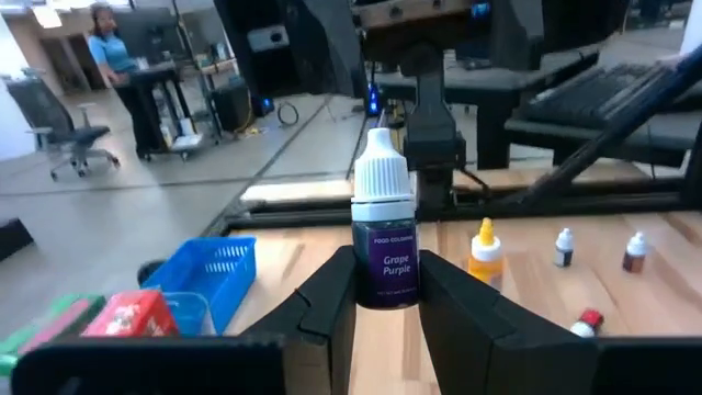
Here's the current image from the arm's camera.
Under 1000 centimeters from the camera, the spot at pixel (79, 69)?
yes
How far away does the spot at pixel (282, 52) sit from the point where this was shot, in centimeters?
The z-distance from the camera to the spot at pixel (282, 52) is 18.7 centimeters.
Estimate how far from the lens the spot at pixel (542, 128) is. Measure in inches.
The distance from the camera to the spot at pixel (542, 128) is 27.5 inches.
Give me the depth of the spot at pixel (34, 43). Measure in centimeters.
The spot at pixel (34, 43) sits 460.7 centimeters from the camera.
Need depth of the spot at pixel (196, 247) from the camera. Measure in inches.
The camera is separated from the spot at pixel (196, 247) by 20.2 inches.
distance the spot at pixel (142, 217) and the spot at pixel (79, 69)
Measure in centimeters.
The spot at pixel (79, 69) lies at a distance from the spot at pixel (142, 217) of about 358.9 centimeters.
